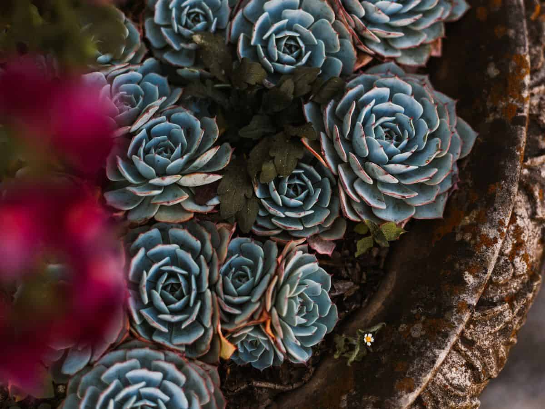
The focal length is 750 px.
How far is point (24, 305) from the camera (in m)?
0.577
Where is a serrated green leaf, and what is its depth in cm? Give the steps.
Pixel: (234, 188)
Edges: (228, 218), (240, 158)
Span in the image = √((240 - 228)² + (218 - 158)²) = 61 px
Real span ≈ 5.2 cm
Depth = focal length · real span / span in the image = 750 · 5.2 / 61 = 63.9 cm
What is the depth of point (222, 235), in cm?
62.5
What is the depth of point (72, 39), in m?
0.633
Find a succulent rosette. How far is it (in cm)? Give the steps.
Pixel: (391, 144)
Edges: (355, 77), (432, 218)
Span in the image = √((432 - 355)² + (218 - 77)²) = 161 px
Real span ≈ 13.7 cm
Depth = focal length · real span / span in the image = 750 · 13.7 / 161 = 63.8 cm
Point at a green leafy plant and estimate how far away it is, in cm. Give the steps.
Pixel: (376, 235)
Edges: (356, 243), (402, 228)
Span in the image = √((402 - 356)² + (243 - 228)²) = 48 px
Real span ≈ 4.2 cm
Depth = focal length · real span / span in the image = 750 · 4.2 / 48 = 65.6 cm
